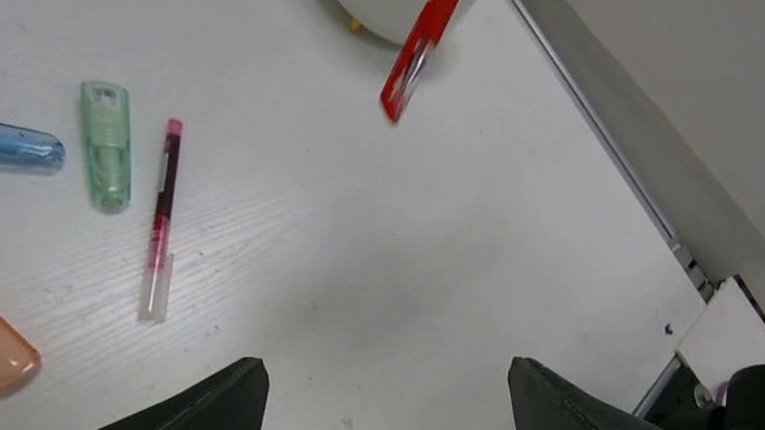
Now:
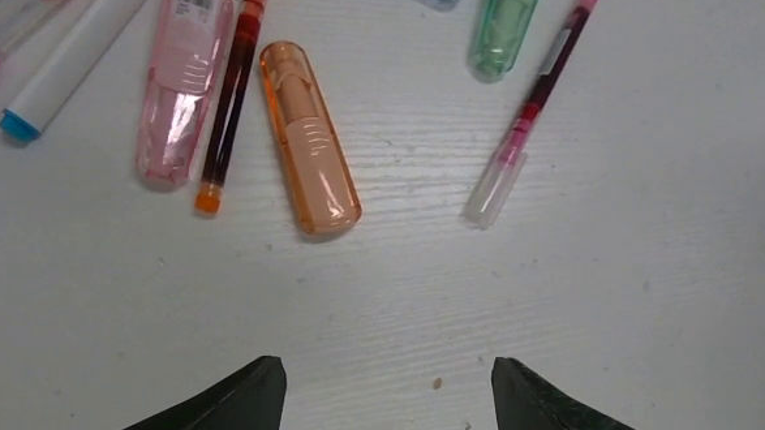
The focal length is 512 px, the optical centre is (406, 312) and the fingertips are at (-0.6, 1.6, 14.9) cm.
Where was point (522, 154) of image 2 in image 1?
[169, 255]
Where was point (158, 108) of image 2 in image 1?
out of view
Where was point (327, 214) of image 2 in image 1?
[8, 367]
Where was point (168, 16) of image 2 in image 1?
out of view
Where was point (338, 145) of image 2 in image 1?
out of view
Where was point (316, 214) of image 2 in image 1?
out of view
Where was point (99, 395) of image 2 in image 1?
out of view
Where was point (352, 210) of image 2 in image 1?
[30, 356]
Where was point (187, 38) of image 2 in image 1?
out of view
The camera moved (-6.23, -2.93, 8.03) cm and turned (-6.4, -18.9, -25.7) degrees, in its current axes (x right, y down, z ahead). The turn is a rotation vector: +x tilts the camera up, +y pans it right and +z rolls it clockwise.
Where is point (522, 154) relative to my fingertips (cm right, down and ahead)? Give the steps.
In image 1: (169, 255)
Lens distortion: small
Corrected for the turn = (169, 255) rotated by (6.4, 18.9, 25.7) degrees = (401, 148)
Parallax in x = 401 − 522 = -121 px
Pixels from centre = 401 − 406 = -5 px
Depth = (focal length × move right − pixels from centre × move ahead) / parallax = (512 × (-6.23) − (-5) × 8.03) / (-121) = (-3189.76 − (-40.15)) / (-121) = -3149.61 / (-121) = 26.0 cm
Right of the camera = (x − centre x) × depth / focal length = (522 − 406) × 26.0 / 512 = 5.9 cm
Down from the camera = (y − centre y) × depth / focal length = (154 − 312) × 26.0 / 512 = -8.0 cm
From the fingertips = (right, down, depth) − fingertips = (5.9, -8.0, 26.0) − (-0.6, 1.6, 14.9) = (6.5, -9.6, 11.1) cm
Between the fingers? no
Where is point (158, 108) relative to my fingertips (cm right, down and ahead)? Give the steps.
In image 1: out of view, so can't triangulate
Depth by eye ≈ 20.3 cm
Right of the camera ≈ -10.0 cm
Down from the camera ≈ -8.2 cm
From the fingertips = (right, down, depth) − fingertips = (-10.0, -8.2, 20.3) − (-0.6, 1.6, 14.9) = (-9.4, -9.8, 5.4) cm
Between the fingers? no
